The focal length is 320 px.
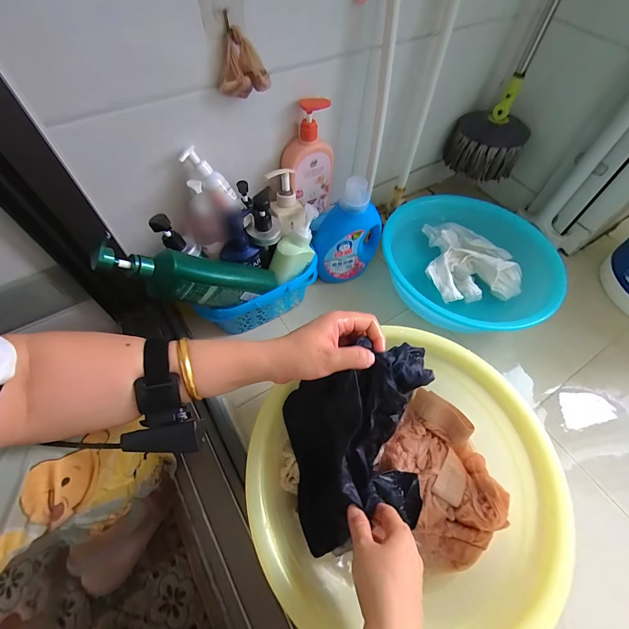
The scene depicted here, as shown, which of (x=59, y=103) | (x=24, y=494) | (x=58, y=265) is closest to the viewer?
(x=24, y=494)

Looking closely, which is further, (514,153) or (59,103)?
(514,153)

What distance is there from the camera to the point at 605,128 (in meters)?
0.619

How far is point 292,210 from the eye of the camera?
0.579 m

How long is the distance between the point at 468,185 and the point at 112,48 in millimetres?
919

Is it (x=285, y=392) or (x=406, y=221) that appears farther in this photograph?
(x=406, y=221)

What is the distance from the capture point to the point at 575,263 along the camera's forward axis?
0.799 metres

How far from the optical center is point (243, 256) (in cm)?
56.1

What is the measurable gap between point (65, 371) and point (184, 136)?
36.8 centimetres

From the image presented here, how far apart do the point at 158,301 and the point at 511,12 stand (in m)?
0.900

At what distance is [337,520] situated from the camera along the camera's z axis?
421 mm

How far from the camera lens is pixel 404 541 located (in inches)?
11.80

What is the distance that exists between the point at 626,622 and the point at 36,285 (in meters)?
1.019

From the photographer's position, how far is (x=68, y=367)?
0.259 metres

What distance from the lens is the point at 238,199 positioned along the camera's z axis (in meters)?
0.533

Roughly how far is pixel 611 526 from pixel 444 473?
0.316 meters

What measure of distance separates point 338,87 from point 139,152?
0.362 metres

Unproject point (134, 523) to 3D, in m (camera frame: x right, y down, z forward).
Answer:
(-0.332, 0.385, 0.582)

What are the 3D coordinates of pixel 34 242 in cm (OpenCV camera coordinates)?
(-40.3, -10.3, 45.4)

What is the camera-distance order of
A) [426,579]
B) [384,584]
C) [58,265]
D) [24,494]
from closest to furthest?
1. [384,584]
2. [24,494]
3. [426,579]
4. [58,265]

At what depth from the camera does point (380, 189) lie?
82.5 cm

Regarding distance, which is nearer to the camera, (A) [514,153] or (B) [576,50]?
(B) [576,50]

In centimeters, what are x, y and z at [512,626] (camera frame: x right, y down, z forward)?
(20.1, 31.7, 32.1)
